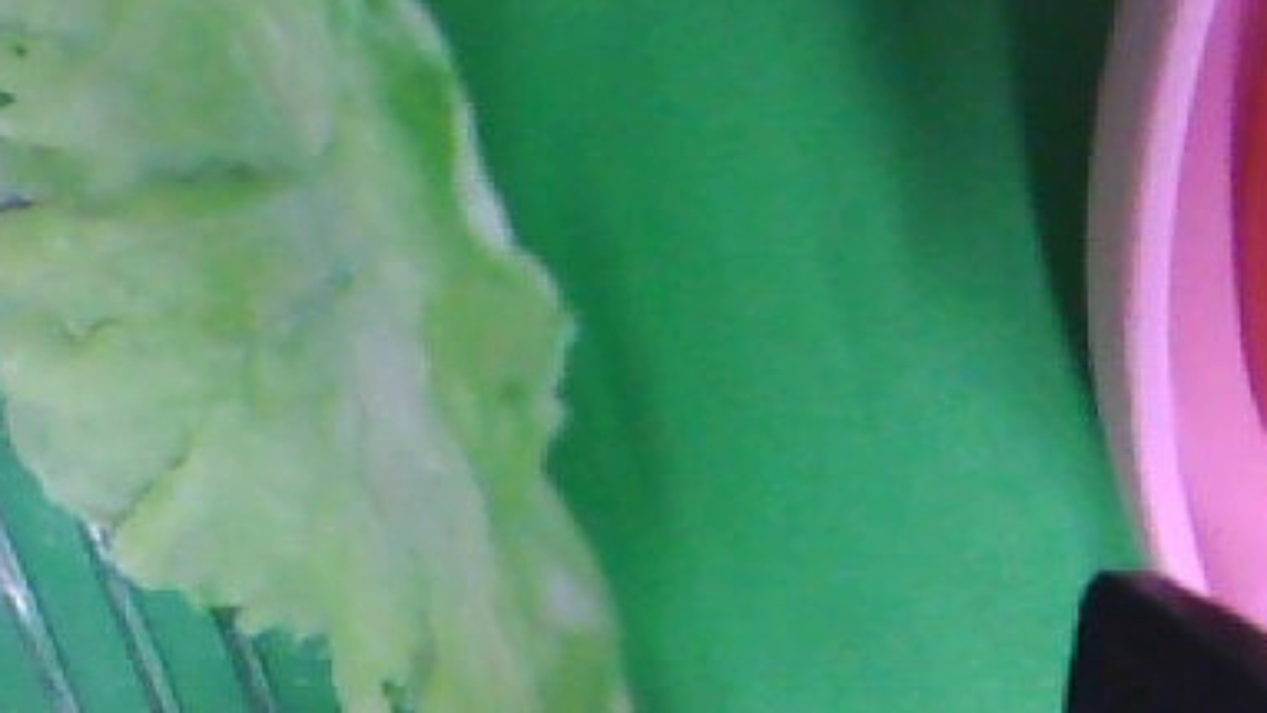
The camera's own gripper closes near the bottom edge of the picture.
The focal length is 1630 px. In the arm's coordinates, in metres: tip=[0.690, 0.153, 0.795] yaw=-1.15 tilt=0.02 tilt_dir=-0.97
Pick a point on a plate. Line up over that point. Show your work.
Plate: pixel (1245, 538)
Where the gripper would land: (394, 442)
Error right in the image ≈ 0.090 m
Error up in the image ≈ -0.013 m
Image right, in the arm's axes = (cos(yaw), sin(yaw)) = (cos(-1.15), sin(-1.15)) = (0.408, -0.913)
Image up, in the arm's axes = (-sin(yaw), cos(yaw)) = (0.913, 0.408)
Move = error right * image right + error up * image up = 0.090 * (0.408, -0.913) + (-0.013) * (0.913, 0.408) = (0.025, -0.087) m
Goal = tip + move = (0.690, 0.153) + (0.025, -0.087) = (0.715, 0.066) m
Distance to move = sqrt(0.025^2 + (-0.087)^2) = 0.091 m
Lined up before the move (within 0.02 m)? 0.091 >= 0.02, so no
